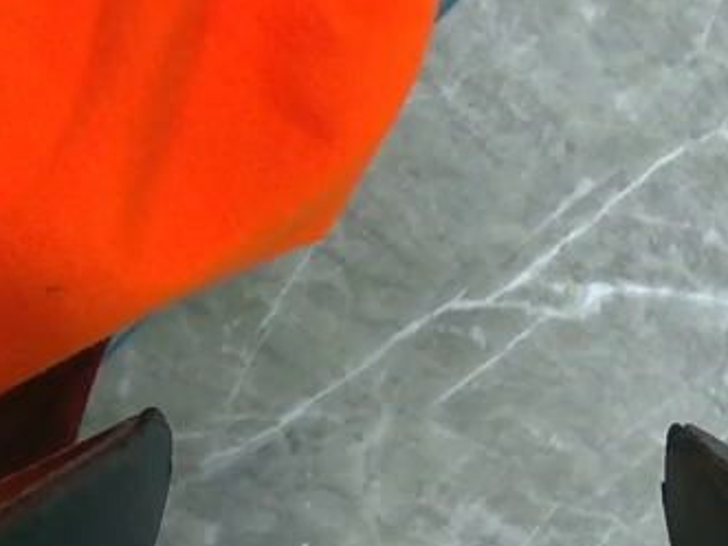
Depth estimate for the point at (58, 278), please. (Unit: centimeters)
16.3 cm, roughly.
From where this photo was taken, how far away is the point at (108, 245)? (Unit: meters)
About 0.166 m.
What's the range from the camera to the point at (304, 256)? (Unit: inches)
11.5 in or so.
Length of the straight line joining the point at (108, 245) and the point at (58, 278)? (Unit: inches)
Somewhere around 0.4 in.
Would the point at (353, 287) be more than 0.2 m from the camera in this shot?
yes
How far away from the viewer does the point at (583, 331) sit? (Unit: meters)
Looks like 0.340 m.
